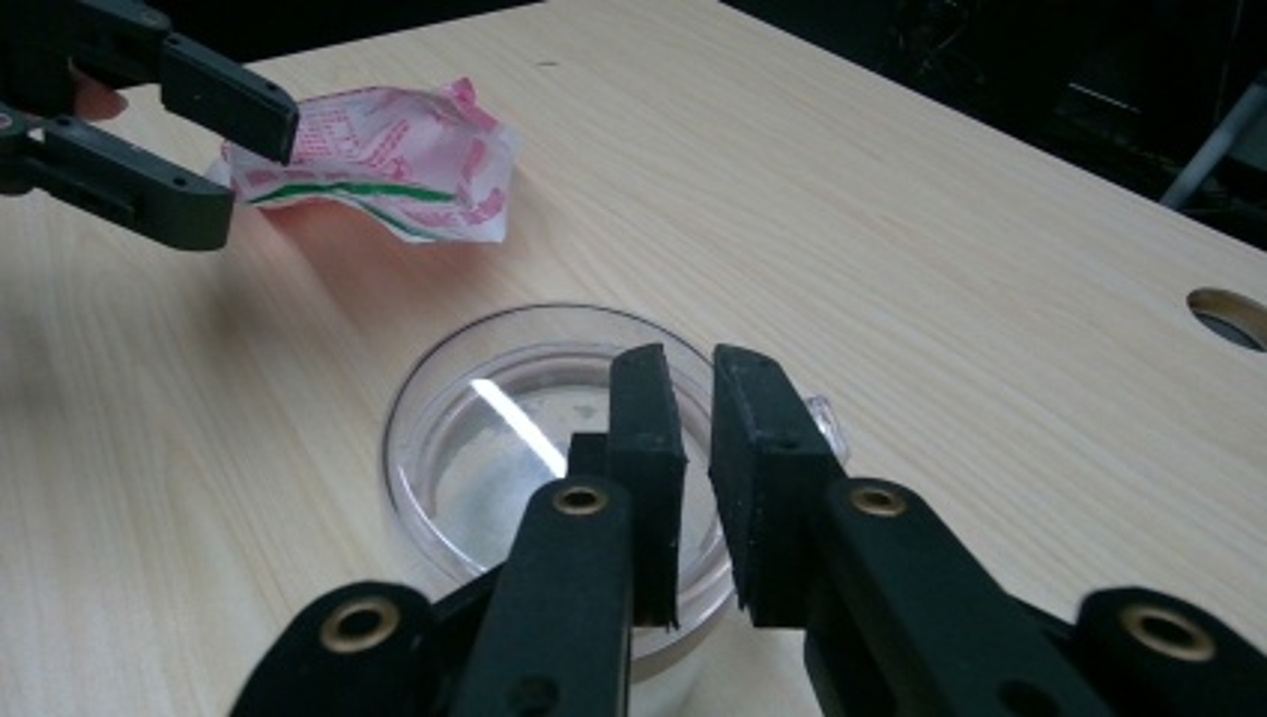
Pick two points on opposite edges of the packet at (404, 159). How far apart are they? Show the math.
True span ≈ 12.1 cm
Edges: (225, 159), (512, 159)
Apparent span = 512 − 225 = 287 px
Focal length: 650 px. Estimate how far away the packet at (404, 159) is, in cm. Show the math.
Depth = focal length × true span ÷ apparent span = 650 × 12.1 ÷ 287 = 27.4 cm
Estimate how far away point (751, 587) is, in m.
0.08
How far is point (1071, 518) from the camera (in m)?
0.25
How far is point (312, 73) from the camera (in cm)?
45.6
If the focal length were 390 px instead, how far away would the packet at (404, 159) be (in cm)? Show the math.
Depth = focal length × true span ÷ apparent span = 390 × 12.1 ÷ 287 = 16.4 cm
